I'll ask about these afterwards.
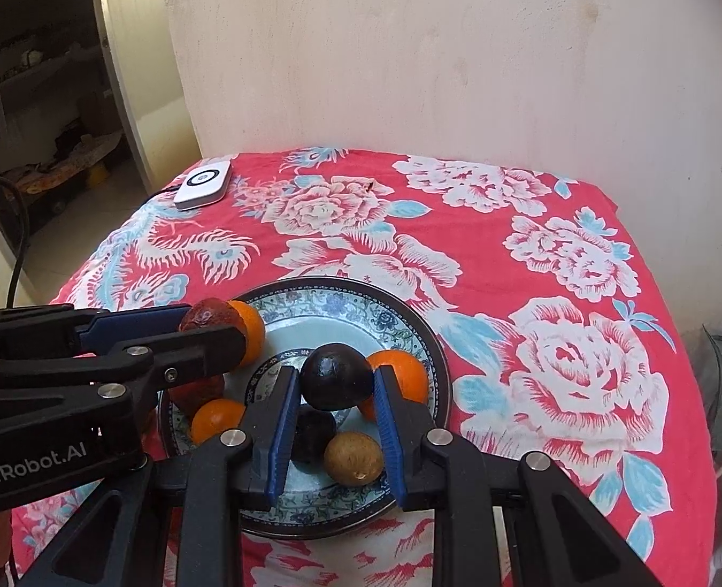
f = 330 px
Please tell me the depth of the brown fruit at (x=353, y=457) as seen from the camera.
about 116 mm
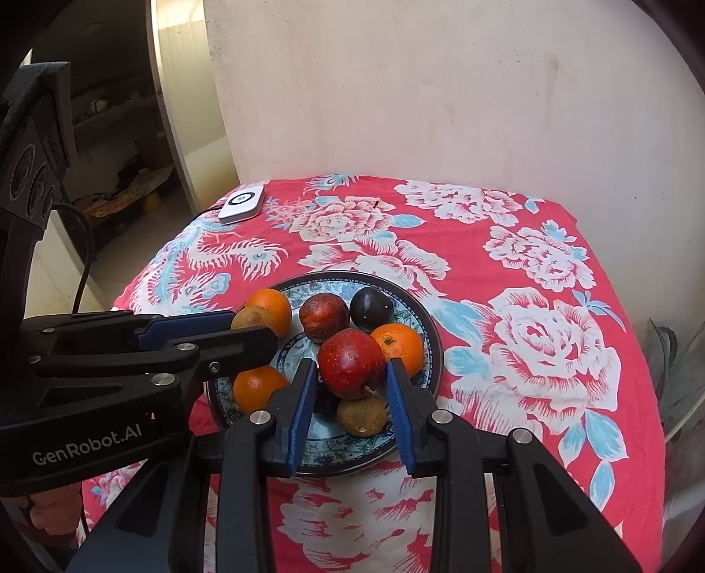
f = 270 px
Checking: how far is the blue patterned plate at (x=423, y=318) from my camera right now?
about 171 mm
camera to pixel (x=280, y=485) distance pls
about 113 mm
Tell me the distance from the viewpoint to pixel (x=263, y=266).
about 254 mm
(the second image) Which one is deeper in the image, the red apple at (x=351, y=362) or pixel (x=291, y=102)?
pixel (x=291, y=102)
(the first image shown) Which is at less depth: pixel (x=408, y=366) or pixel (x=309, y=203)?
pixel (x=408, y=366)
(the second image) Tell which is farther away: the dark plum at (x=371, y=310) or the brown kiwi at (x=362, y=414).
the dark plum
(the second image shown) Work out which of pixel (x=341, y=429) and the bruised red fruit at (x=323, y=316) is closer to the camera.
pixel (x=341, y=429)
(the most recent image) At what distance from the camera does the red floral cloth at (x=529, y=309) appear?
about 183 mm
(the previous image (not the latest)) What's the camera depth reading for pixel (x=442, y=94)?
about 312 mm
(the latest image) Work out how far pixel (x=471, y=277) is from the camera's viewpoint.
about 216 mm
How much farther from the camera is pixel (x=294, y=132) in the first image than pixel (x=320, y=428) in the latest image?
246 mm
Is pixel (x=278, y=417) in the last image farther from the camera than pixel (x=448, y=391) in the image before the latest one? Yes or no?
no
